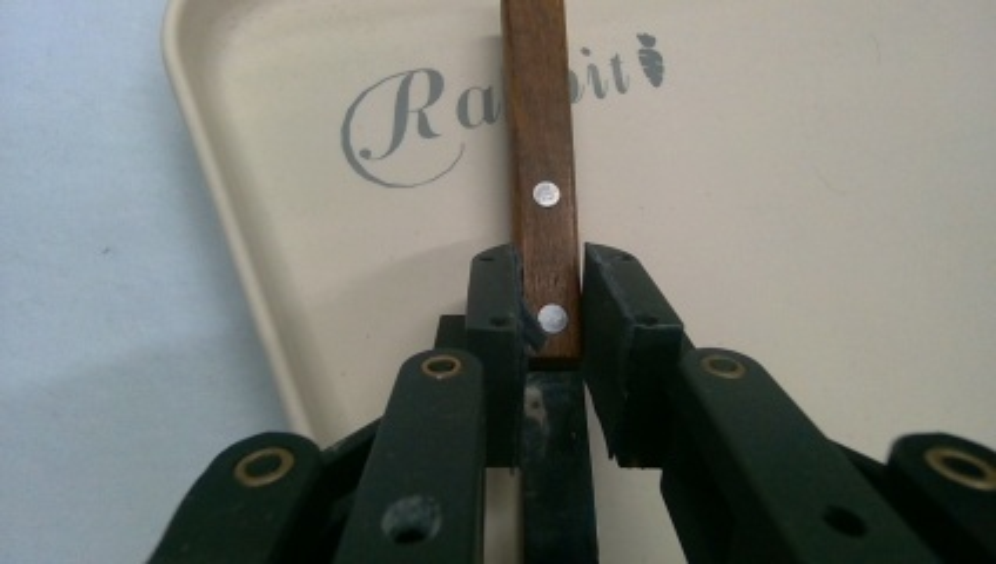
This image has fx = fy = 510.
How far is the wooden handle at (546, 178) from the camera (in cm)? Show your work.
Actual size ≈ 1.2 cm
Opposite edges: (514, 181), (575, 177)
Size in the image = √((575 - 514)² + (181 - 177)²) = 61 px
Distance = focal length × actual size / size in the image = 510 × 1.2 / 61 = 10.0 cm
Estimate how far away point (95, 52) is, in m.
0.114
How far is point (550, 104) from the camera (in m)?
0.104
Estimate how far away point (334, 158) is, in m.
0.117
